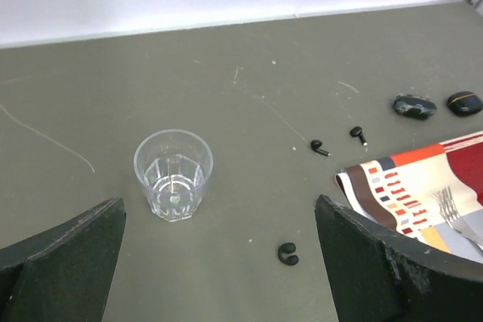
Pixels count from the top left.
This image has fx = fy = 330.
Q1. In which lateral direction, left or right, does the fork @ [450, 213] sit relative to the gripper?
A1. Right

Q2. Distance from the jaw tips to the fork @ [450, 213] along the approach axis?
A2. Roughly 155 mm

